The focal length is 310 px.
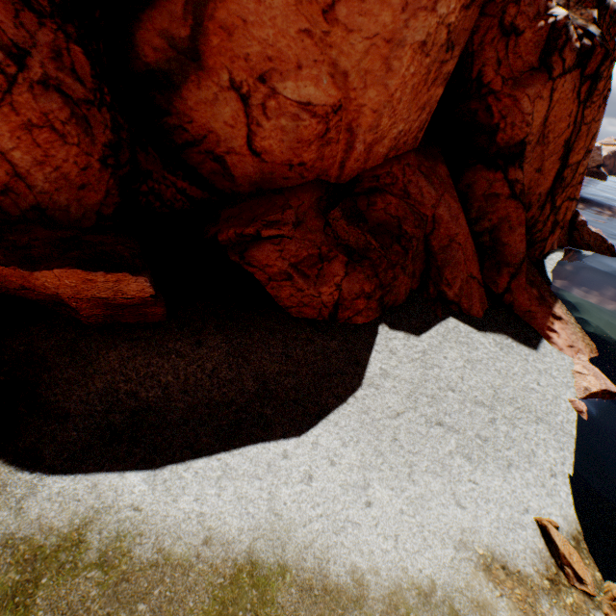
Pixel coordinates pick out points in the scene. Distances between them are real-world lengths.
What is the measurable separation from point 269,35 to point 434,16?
5816 millimetres

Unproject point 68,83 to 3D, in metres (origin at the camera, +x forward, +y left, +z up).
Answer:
(8.90, 6.91, 6.49)

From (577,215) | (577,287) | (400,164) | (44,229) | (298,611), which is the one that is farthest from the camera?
(577,215)

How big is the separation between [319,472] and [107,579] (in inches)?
175

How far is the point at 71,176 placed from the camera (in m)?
9.59

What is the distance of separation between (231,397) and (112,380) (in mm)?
2964

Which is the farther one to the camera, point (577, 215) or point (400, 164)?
point (577, 215)

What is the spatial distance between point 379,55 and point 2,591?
55.0 feet

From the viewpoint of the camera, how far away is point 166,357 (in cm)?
838

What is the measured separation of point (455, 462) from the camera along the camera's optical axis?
8.80 meters

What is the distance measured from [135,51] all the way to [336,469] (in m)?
15.1

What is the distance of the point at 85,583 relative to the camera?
5422 millimetres

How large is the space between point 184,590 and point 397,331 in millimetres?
8925

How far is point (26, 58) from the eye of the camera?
823cm

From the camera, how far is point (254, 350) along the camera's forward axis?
9328 millimetres

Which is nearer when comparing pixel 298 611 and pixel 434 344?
pixel 298 611

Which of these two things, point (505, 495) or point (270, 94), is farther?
point (270, 94)

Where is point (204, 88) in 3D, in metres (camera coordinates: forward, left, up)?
(11.38, 3.82, 8.12)

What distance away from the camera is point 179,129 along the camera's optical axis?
12344 millimetres

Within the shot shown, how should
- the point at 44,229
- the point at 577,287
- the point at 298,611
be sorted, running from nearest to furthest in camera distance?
1. the point at 298,611
2. the point at 44,229
3. the point at 577,287

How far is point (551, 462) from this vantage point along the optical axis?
1036 centimetres

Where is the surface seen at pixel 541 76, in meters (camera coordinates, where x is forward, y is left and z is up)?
(15.30, -11.59, 11.50)

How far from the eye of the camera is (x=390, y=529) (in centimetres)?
699
